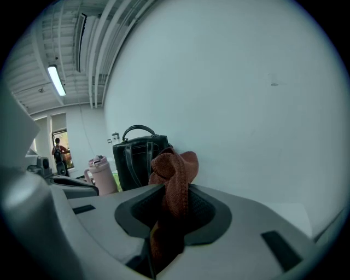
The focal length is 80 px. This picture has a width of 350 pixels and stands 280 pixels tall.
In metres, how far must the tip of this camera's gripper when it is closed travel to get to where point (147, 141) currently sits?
0.25

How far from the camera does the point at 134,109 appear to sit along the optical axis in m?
0.69

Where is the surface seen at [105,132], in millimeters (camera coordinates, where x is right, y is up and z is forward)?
(-2312, 301, 2246)

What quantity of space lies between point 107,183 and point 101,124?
9.751 ft

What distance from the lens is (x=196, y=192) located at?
77 millimetres

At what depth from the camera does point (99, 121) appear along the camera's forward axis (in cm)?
215.5

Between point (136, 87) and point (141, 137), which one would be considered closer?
point (141, 137)

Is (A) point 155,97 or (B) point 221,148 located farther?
(A) point 155,97

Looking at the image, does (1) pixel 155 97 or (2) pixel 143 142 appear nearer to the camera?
(2) pixel 143 142

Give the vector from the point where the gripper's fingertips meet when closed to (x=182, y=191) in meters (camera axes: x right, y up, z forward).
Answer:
(0.015, -0.001, -0.026)

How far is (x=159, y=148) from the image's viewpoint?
34.4 cm

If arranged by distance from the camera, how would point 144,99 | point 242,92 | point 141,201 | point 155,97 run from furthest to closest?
point 144,99 → point 155,97 → point 242,92 → point 141,201

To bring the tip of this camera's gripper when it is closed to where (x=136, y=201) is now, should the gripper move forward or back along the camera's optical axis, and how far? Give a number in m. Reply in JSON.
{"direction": "back", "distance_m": 0.050}

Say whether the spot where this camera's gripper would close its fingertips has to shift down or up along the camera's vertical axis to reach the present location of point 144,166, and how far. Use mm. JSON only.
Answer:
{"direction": "down", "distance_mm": 46}

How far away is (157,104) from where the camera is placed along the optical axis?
48.0 cm

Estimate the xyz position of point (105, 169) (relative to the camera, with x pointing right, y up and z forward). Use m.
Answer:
(-0.297, -0.120, 0.279)

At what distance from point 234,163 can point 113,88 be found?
2008mm

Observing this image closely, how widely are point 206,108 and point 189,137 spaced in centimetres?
15.1

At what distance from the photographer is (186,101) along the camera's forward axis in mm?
350

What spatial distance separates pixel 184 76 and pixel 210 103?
7.16 inches

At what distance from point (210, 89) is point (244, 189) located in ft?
1.34

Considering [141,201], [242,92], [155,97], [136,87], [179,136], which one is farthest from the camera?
[136,87]

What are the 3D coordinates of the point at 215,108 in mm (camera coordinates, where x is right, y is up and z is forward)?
(150, 121, 276)

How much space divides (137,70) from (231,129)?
0.87 m

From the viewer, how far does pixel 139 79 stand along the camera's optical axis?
0.58 m

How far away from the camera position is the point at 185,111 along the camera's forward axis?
14.29 inches

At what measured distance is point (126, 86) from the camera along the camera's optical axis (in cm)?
78.1
